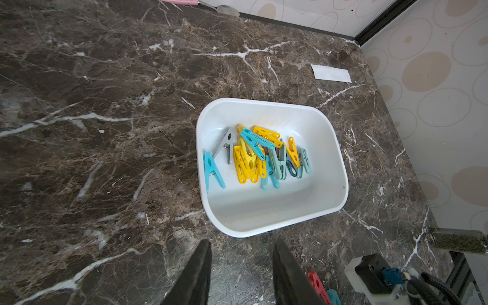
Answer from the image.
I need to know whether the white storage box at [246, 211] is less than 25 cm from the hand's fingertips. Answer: Yep
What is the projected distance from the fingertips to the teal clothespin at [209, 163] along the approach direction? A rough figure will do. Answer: Roughly 15 cm
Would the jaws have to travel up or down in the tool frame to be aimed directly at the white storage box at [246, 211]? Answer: Down
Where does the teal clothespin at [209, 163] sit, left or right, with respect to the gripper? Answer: Left
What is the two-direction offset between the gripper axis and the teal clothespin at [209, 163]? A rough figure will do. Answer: Left 5 cm, down 4 cm
